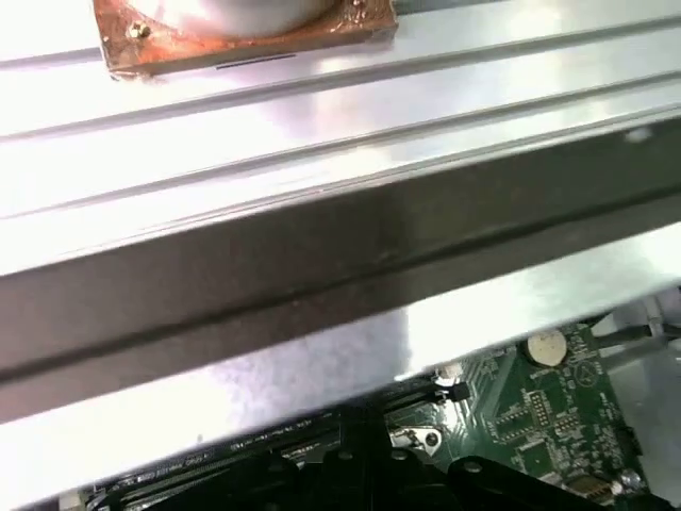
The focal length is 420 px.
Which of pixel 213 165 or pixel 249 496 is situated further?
pixel 213 165

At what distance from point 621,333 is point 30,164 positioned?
12.38 inches

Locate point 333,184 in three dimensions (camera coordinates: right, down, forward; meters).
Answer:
(-0.002, -0.039, 0.218)

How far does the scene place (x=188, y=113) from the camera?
0.705 ft

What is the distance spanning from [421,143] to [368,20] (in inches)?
2.92

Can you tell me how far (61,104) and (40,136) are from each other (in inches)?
0.73

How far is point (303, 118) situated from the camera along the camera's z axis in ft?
0.735

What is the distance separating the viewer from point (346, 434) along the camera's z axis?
125mm

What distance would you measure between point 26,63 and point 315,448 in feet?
0.755

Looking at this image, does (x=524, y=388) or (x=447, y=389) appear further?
(x=524, y=388)

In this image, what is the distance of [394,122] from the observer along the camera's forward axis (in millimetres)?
230

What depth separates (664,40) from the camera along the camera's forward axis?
26.8 centimetres

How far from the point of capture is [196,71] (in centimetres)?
21.9

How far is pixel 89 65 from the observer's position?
211 millimetres

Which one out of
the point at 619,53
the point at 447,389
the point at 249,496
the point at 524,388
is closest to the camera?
the point at 249,496

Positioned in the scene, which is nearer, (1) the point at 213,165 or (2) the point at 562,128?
(1) the point at 213,165

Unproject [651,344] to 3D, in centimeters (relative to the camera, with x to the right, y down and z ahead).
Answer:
(17.1, 4.6, 22.8)

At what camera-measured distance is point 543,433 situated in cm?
19.4

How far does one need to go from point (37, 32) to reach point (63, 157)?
68 millimetres

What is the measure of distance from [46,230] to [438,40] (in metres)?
0.231

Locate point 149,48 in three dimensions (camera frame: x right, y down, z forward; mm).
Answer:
(-95, -106, 210)

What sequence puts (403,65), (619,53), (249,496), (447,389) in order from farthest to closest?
(619,53)
(403,65)
(447,389)
(249,496)

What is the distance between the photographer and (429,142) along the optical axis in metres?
0.230
